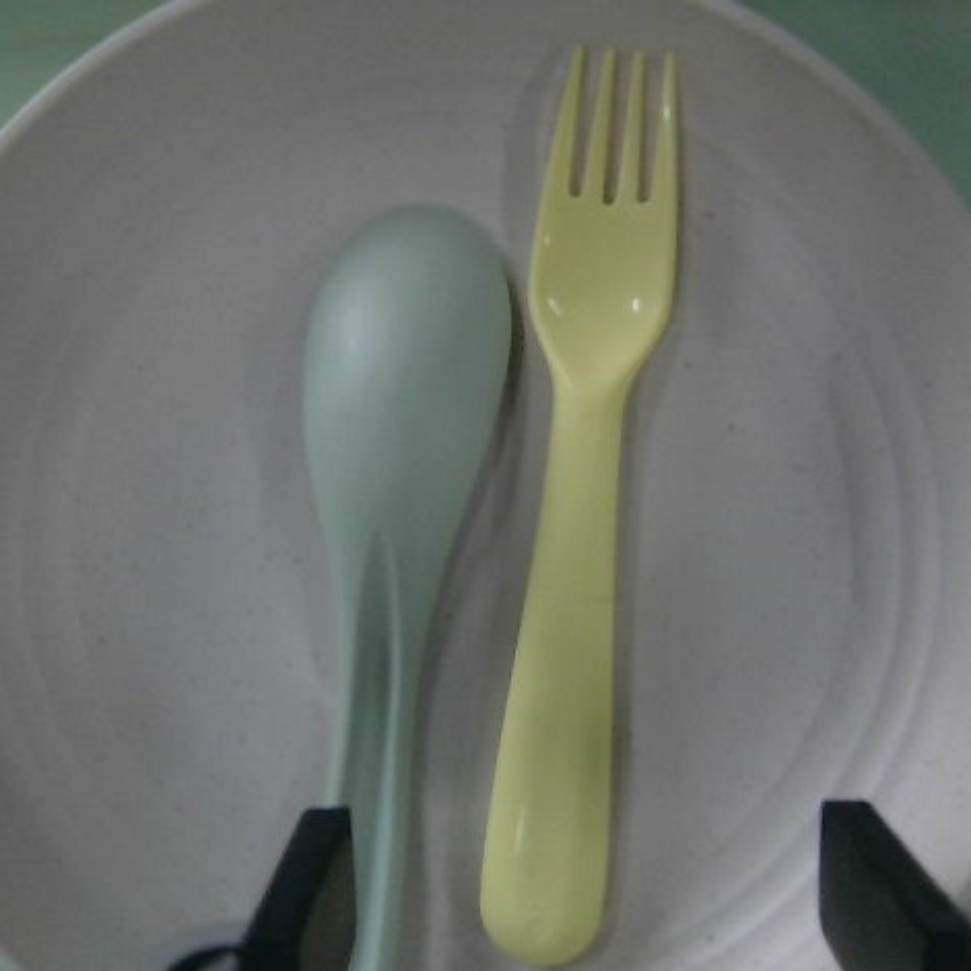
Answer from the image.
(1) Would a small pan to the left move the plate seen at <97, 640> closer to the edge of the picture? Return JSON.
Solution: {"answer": "no"}
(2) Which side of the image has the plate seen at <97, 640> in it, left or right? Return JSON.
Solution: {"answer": "left"}
